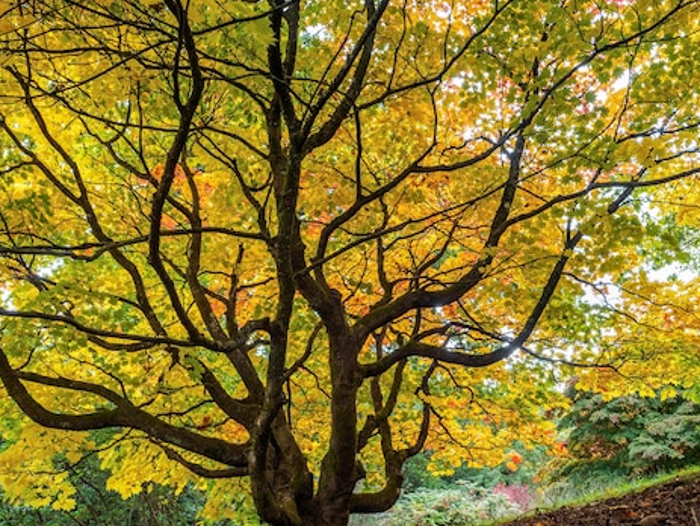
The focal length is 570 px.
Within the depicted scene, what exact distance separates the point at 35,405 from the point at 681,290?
5030 mm

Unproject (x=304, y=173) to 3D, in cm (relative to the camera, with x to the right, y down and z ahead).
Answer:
(-34, -69, 440)

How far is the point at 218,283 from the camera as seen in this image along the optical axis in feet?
20.4

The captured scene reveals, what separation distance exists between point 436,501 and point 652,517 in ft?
37.0

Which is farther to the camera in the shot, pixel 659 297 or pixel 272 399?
pixel 659 297

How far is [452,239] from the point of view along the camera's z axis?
16.1 ft

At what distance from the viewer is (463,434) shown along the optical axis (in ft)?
20.5

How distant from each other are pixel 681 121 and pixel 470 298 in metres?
3.03

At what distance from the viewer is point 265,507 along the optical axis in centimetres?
402

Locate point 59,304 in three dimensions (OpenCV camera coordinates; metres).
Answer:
(-1.66, 0.24, 3.33)

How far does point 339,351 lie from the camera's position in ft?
14.3

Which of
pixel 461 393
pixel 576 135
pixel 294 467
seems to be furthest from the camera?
pixel 461 393

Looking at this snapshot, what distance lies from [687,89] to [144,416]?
4.19 metres

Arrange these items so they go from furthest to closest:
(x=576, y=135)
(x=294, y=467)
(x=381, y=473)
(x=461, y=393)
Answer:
(x=381, y=473)
(x=461, y=393)
(x=294, y=467)
(x=576, y=135)

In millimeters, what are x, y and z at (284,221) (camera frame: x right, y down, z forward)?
(-339, -216, 3014)

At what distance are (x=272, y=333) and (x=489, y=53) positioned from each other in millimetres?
2120

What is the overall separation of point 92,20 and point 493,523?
17.3 ft

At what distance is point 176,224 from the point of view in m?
5.61

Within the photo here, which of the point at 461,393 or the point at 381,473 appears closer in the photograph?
the point at 461,393

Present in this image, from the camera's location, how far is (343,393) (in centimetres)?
434

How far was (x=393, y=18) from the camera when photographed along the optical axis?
3.75 meters

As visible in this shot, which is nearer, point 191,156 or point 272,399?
point 272,399

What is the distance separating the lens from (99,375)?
559 cm
